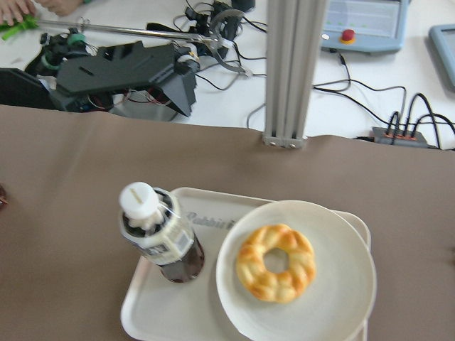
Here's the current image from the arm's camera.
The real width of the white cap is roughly 3 centimetres.
